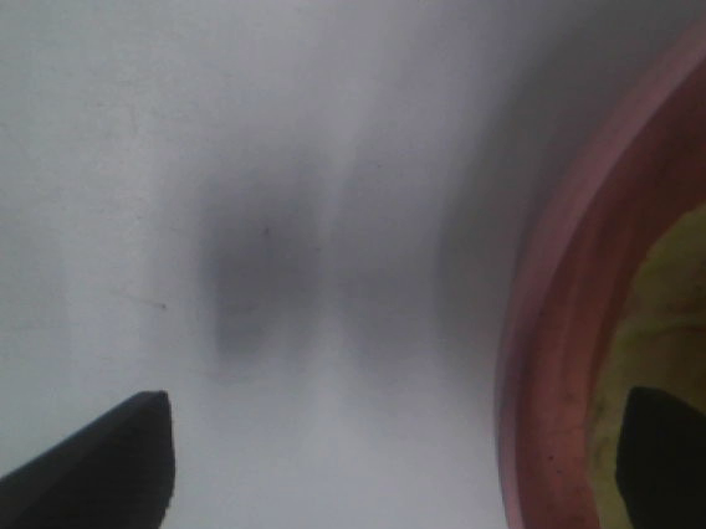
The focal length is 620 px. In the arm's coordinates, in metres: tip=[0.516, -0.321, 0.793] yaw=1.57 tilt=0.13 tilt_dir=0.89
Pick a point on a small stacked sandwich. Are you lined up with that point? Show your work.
Small stacked sandwich: pixel (695, 275)
Going straight down, the gripper lands at: (380, 338)
Error right in the picture ≈ 0.067 m
Error up in the picture ≈ 0.023 m
Picture right, in the arm's axes = (cos(yaw), sin(yaw)) = (cos(1.57), sin(1.57)) = (0.001, 1.000)
Picture up, in the arm's axes = (-sin(yaw), cos(yaw)) = (-1.000, 0.001)
Move = error right * picture right + error up * picture up = 0.067 * (0.001, 1.000) + 0.023 * (-1.000, 0.001) = (-0.023, 0.067) m
Goal = tip + move = (0.516, -0.321) + (-0.023, 0.067) = (0.493, -0.254) m
Length of the move = sqrt((-0.023)^2 + 0.067^2) = 0.071 m
Lined up (within 0.02 m)? 0.071 >= 0.02, so no
